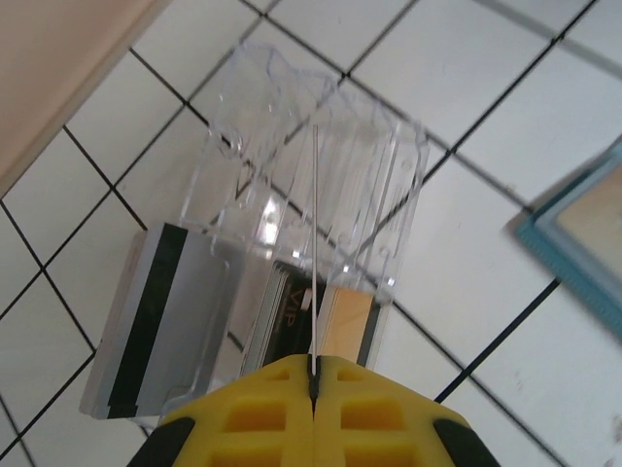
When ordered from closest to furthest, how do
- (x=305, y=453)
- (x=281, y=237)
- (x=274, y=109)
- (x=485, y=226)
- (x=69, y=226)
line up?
(x=305, y=453) → (x=485, y=226) → (x=281, y=237) → (x=274, y=109) → (x=69, y=226)

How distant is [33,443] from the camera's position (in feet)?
1.030

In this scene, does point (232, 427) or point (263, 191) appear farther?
point (263, 191)

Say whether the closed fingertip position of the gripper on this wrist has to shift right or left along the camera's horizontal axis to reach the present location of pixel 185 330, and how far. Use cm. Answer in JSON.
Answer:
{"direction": "left", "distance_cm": 6.3}

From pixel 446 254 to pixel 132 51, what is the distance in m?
0.342

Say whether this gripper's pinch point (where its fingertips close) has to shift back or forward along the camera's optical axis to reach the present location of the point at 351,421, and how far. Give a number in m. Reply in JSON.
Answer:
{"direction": "back", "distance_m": 0.020}

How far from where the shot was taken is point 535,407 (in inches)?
8.49

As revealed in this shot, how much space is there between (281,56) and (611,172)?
243 millimetres

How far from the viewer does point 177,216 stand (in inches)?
12.32

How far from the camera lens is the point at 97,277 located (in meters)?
0.326

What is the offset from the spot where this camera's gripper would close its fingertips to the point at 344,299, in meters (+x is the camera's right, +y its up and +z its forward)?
(0.019, -0.002, 0.124)

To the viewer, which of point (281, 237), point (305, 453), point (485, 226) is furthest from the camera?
point (281, 237)

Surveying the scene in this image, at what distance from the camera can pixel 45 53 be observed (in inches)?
14.02

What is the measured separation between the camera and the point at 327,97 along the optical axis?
0.960ft

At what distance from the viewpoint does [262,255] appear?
0.921 ft

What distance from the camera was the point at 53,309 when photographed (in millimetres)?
334

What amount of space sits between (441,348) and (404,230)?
78mm

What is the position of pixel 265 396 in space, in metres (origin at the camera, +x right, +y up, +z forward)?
(-0.008, -0.030, 0.071)

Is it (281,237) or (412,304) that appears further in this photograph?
(281,237)

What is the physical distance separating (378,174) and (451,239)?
66 millimetres

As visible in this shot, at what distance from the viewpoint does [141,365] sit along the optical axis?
0.581ft

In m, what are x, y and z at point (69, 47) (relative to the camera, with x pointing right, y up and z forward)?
(-0.230, 0.181, 0.365)

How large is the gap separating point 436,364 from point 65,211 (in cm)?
34.0

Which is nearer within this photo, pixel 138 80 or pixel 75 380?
pixel 75 380

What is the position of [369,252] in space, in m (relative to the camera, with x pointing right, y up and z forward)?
(0.041, -0.011, 0.260)

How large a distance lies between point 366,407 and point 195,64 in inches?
13.46

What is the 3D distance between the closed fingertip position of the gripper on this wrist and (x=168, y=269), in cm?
11.3
